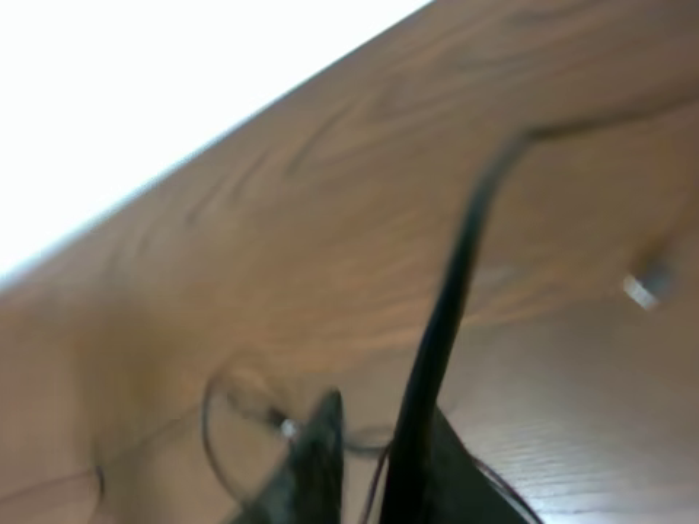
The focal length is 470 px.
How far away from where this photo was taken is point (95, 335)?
2.695ft

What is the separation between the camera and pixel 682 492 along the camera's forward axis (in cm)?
34.3

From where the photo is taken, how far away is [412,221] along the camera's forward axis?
0.498 meters

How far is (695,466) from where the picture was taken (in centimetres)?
34.1

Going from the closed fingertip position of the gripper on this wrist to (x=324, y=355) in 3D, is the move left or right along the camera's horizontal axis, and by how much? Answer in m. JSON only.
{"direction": "left", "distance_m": 0.031}

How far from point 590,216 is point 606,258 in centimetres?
3.9

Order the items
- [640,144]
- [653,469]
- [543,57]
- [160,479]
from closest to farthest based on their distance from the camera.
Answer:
[653,469]
[640,144]
[543,57]
[160,479]

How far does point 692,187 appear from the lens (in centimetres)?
36.1

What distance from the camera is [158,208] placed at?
757 mm

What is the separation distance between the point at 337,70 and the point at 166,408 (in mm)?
525

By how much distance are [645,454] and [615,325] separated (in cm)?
10.1

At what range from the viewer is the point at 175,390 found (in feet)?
2.248

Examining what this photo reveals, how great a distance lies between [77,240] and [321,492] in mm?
966

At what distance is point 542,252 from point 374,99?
0.259 meters

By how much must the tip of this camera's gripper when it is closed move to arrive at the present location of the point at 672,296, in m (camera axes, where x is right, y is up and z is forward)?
(0.251, 0.008, 0.266)

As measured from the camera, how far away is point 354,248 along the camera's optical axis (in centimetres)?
53.6

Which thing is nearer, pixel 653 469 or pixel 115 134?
pixel 653 469

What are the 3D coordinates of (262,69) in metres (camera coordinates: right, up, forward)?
(-0.101, 0.227, 0.555)

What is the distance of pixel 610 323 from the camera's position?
383 mm

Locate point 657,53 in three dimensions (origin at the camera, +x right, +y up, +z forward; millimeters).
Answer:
(258, 175, 383)

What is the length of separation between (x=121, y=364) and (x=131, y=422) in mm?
94

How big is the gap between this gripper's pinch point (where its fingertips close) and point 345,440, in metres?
0.450

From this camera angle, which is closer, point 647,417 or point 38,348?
point 647,417

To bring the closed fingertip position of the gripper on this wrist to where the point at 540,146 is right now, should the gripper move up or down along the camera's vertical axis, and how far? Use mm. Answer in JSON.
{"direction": "up", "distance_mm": 142}

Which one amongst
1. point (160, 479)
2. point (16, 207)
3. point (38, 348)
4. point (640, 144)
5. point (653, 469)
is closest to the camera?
point (653, 469)

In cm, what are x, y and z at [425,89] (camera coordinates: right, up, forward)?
(8.3, 18.6, 50.5)

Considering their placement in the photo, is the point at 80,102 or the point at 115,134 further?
the point at 115,134
